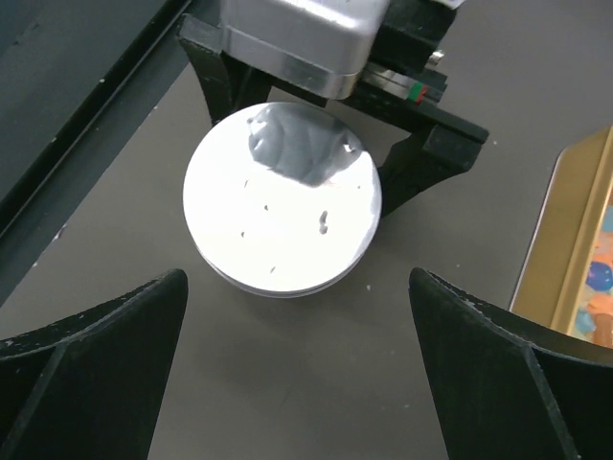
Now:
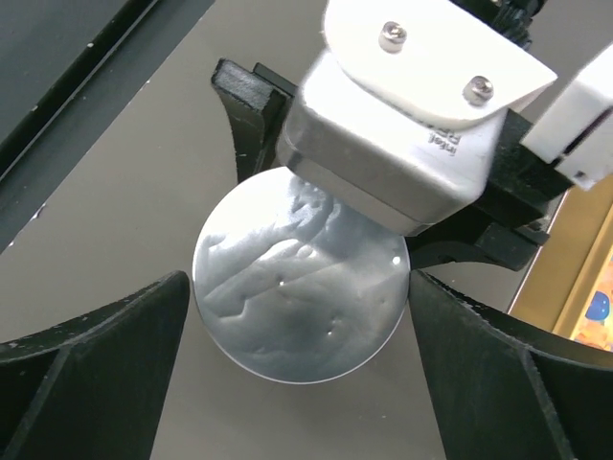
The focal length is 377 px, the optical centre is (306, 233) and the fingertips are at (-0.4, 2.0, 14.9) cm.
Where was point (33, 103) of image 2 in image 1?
[52, 135]
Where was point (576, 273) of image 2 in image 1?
[575, 236]
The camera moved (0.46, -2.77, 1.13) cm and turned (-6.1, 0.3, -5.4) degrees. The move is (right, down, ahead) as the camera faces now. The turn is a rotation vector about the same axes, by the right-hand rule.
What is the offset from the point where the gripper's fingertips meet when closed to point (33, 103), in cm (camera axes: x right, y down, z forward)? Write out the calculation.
In image 1: (52, 135)
Lens distortion: small
With the camera's turn undone = (52, 135) rotated by (6.1, -0.3, 5.4) degrees = (52, 65)
Parallax in y = 65 - 103 = -38 px
Pixels from centre = 65 - 233 = -168 px
Depth = (focal length · move down - pixels from centre · move ahead) / parallax = (377 · (-2.77) - (-168) · 1.13) / (-38) = (-1044.29 - (-189.84)) / (-38) = -854.45 / (-38) = 22.5 cm
Right of the camera ≈ -16.6 cm
Down from the camera ≈ -7.9 cm
From the fingertips = (right, down, depth) - fingertips = (-16.6, -7.9, 22.5) - (-0.4, 2.0, 14.9) = (-16.2, -9.9, 7.6) cm
Would closing now pinch that exact spot? no
